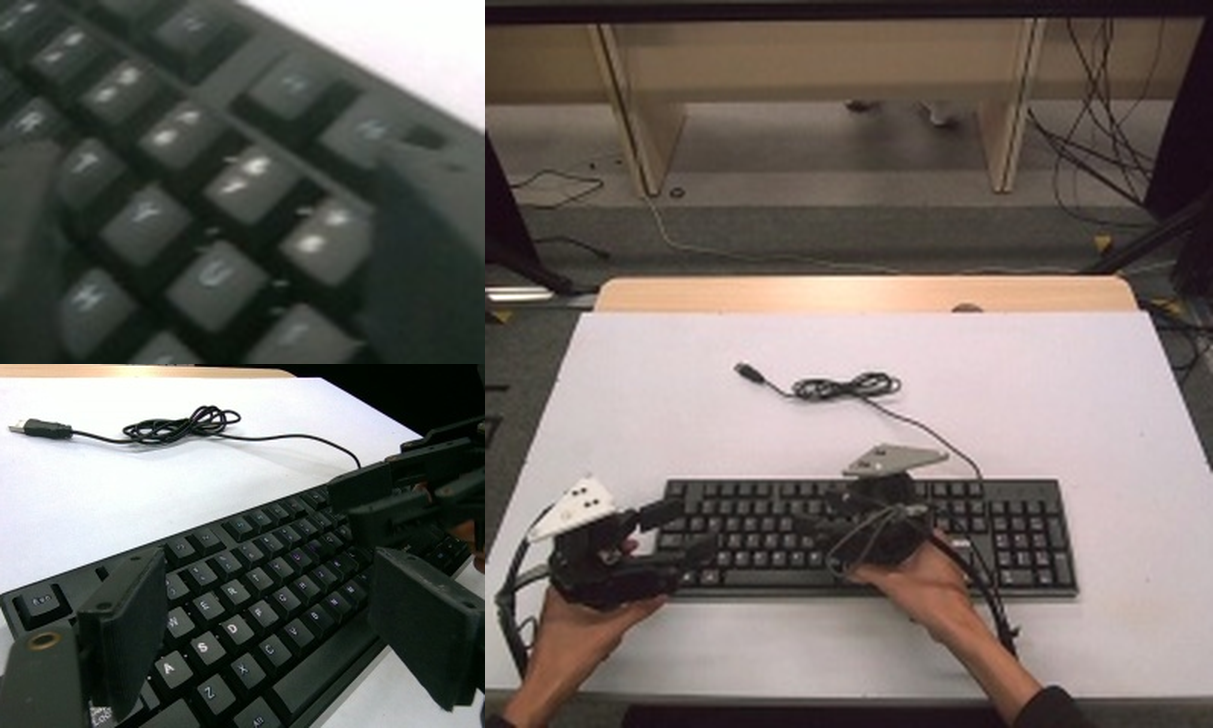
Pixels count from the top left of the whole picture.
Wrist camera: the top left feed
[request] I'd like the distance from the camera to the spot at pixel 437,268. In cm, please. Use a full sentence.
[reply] In this image, the depth of the spot at pixel 437,268 is roughly 8.4 cm.
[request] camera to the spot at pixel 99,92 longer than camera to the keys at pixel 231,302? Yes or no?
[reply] Yes
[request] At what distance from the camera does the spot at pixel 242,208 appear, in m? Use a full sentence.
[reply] In camera coordinates, the spot at pixel 242,208 has a depth of 0.151 m.
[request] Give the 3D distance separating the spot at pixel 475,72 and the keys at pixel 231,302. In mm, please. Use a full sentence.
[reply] Measured point to point, the spot at pixel 475,72 and the keys at pixel 231,302 are 84 mm apart.
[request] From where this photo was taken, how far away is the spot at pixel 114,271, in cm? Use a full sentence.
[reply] Along the camera's viewing axis, the spot at pixel 114,271 is 15.4 cm out.
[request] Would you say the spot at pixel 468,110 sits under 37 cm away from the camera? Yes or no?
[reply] Yes
